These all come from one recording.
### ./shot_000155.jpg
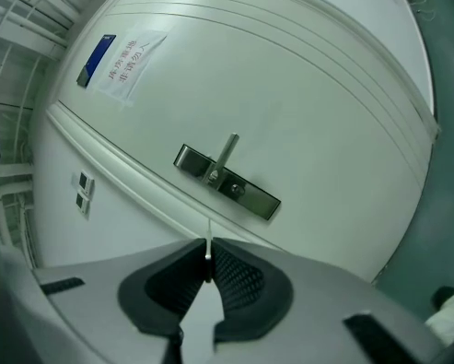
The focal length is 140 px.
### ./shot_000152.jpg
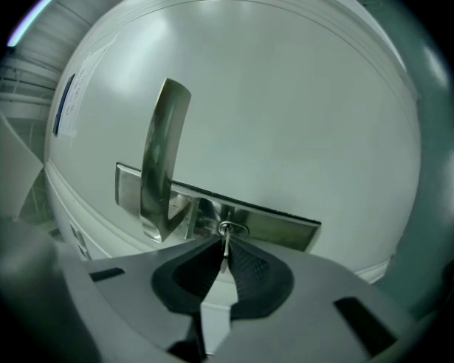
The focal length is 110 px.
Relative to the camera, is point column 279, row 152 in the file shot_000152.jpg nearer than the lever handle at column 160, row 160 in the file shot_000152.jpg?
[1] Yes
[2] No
2
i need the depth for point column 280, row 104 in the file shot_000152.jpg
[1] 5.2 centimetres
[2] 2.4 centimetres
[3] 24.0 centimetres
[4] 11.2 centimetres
4
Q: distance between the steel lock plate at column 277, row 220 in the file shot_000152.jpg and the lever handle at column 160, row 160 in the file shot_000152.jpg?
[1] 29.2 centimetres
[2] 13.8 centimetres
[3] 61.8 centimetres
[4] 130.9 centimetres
2
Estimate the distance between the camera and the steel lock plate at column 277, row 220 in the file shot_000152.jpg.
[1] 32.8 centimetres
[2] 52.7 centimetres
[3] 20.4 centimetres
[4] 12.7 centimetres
4
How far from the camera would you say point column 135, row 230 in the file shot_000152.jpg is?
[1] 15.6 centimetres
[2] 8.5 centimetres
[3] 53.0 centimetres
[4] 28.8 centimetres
1
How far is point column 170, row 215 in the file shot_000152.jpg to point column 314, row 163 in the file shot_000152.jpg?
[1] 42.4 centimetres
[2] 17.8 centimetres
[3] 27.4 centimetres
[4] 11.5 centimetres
2
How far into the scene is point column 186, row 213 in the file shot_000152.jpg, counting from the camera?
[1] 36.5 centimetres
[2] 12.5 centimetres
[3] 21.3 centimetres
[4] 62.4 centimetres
2
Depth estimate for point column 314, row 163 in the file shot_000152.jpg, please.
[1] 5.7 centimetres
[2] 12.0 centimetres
2
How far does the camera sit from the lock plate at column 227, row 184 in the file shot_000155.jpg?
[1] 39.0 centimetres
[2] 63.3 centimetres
1
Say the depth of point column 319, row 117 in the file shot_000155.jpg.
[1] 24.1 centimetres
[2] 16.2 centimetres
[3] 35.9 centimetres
3
